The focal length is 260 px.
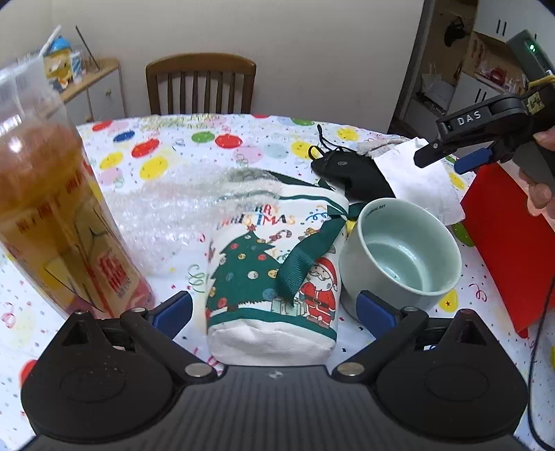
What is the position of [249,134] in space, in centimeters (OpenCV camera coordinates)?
(-4.0, -15.4, 39.0)

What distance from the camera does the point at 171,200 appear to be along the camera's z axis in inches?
10.53

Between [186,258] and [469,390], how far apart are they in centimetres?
22.0

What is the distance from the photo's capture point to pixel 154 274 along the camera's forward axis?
203 millimetres

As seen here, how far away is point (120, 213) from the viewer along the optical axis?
9.63 inches

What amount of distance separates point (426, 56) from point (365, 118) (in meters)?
2.04

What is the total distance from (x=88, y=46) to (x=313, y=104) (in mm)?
1059

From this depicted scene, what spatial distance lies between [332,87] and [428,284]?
3.571ft

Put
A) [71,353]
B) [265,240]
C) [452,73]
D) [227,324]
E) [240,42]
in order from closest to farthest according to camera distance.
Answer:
[71,353]
[227,324]
[265,240]
[240,42]
[452,73]

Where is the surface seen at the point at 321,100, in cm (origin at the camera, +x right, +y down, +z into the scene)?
(20.7, -59.7, 106.2)

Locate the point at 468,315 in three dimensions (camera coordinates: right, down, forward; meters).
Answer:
(0.074, 0.032, 0.076)

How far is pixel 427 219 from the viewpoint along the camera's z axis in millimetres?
185

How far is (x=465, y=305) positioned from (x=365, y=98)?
3.710 feet

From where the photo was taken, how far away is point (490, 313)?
20.7 cm

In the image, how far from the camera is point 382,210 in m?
0.19

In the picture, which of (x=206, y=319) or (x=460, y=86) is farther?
(x=460, y=86)

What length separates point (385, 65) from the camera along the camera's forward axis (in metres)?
0.94

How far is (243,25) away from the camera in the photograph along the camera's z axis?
2.524ft

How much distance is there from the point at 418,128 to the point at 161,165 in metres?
2.91

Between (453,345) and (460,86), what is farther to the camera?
(460,86)

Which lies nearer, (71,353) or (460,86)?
(71,353)

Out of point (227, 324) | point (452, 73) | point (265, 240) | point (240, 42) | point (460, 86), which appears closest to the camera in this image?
point (227, 324)

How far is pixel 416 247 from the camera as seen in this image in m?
0.20
